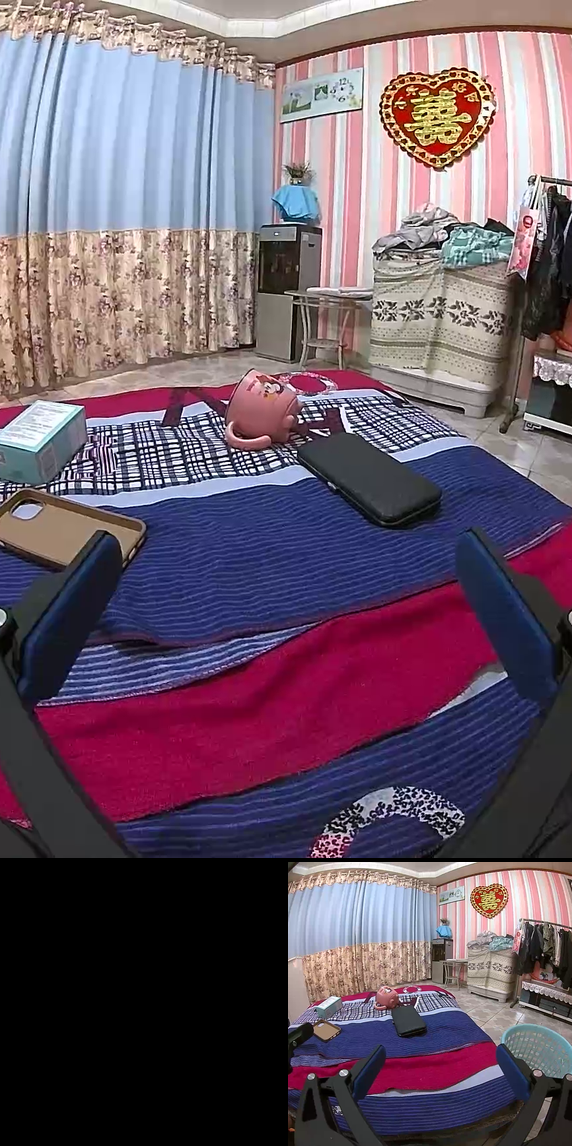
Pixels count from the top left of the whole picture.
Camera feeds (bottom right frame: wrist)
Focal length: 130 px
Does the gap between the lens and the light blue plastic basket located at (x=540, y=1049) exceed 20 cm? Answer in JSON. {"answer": true}
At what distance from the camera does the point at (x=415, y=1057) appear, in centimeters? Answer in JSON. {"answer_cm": 25.8}
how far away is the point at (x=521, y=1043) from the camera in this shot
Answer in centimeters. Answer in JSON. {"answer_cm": 37.0}
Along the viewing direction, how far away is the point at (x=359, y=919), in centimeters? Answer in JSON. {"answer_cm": 186.3}
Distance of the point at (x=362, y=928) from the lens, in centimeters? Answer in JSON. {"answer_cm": 197.5}
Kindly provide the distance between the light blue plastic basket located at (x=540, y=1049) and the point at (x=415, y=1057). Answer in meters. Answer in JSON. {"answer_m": 0.423}
